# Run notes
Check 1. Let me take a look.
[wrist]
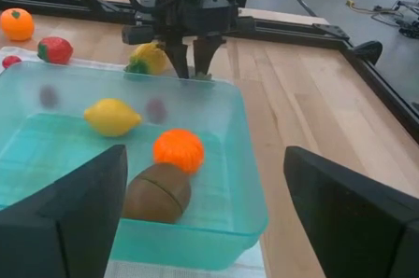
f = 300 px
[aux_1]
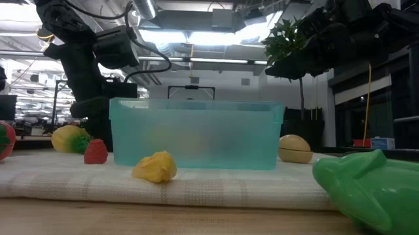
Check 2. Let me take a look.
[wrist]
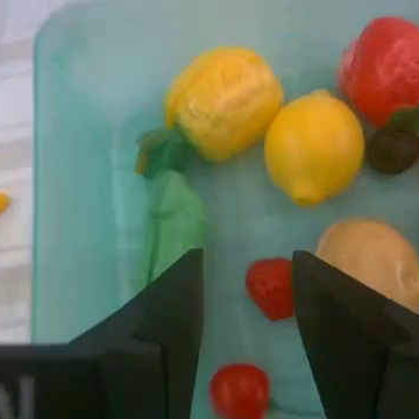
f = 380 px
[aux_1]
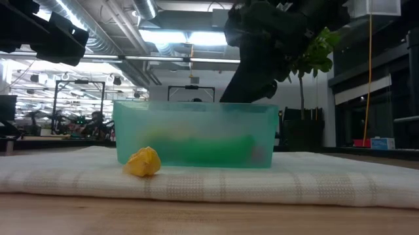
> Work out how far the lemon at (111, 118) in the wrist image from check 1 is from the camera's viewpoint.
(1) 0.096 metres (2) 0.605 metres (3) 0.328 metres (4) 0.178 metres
3
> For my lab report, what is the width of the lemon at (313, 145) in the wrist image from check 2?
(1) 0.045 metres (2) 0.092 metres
1
